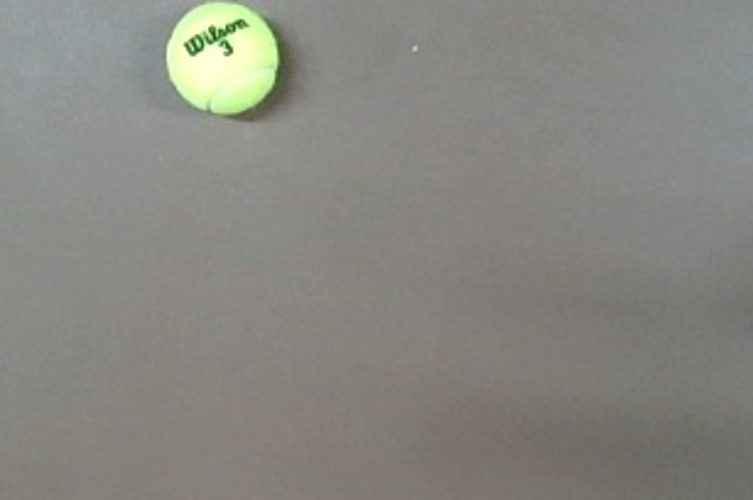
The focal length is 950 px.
The ball at pixel (221, 55) is roughly 67 mm across.
From the lens, the ball at pixel (221, 55) is about 573 mm away.
